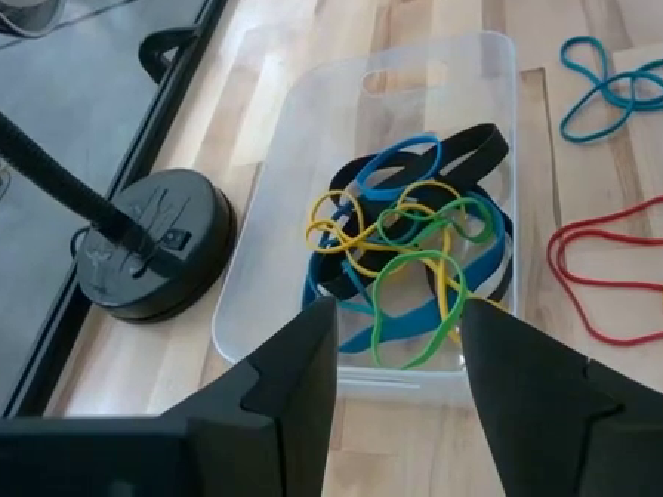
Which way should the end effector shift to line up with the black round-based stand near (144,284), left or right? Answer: left
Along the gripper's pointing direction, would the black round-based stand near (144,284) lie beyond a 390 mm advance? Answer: nope
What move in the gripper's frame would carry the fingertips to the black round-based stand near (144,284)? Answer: left by 160 mm, down by 91 mm, forward by 206 mm
